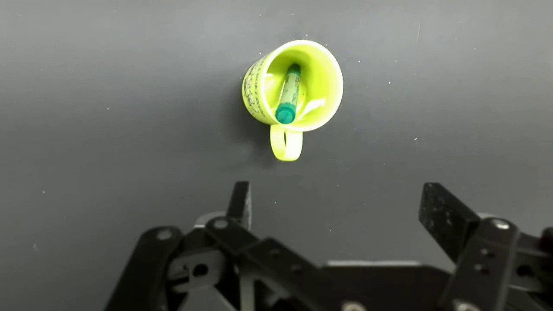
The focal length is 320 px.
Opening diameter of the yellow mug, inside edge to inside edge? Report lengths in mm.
80

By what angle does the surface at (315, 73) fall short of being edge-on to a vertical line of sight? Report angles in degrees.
2

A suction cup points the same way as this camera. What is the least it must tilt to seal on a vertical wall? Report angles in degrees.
70

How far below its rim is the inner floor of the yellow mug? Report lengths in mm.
92

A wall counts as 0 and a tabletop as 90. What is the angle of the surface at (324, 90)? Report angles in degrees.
0

